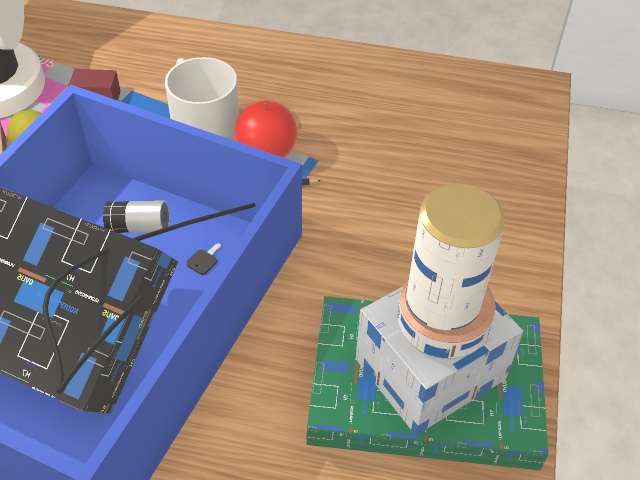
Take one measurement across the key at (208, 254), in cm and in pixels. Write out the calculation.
Real span ≈ 4.4 cm
Edge pixels: (193, 269), (219, 244)
Span in the image = √((219 - 193)² + (269 - 244)²) = 36 px
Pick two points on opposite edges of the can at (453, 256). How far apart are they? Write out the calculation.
Real span ≈ 6.3 cm
Edge pixels: (414, 250), (493, 263)
Span in the image = √((493 - 414)² + (263 - 250)²) = 80 px
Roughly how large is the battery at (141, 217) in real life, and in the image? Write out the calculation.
Real span ≈ 6.6 cm
Edge pixels: (103, 217), (168, 217)
Span in the image = 168 - 103 = 65 px
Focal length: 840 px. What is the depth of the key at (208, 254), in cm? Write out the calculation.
Depth = focal length · real span / span in the image = 840 · 4.4 / 36 = 102.7 cm
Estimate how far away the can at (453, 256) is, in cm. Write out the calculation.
Depth = focal length · real span / span in the image = 840 · 6.3 / 80 = 66.2 cm
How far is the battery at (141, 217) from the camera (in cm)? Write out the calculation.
Depth = focal length · real span / span in the image = 840 · 6.6 / 65 = 85.3 cm
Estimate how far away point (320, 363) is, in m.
0.852
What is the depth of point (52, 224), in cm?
84.0
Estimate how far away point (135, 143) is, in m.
0.996
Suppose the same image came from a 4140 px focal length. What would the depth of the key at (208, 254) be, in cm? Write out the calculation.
Depth = focal length · real span / span in the image = 4140 · 4.4 / 36 = 506.0 cm
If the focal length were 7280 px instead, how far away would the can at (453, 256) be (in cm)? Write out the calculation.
Depth = focal length · real span / span in the image = 7280 · 6.3 / 80 = 573.3 cm
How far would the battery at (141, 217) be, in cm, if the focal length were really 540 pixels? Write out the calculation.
Depth = focal length · real span / span in the image = 540 · 6.6 / 65 = 54.8 cm
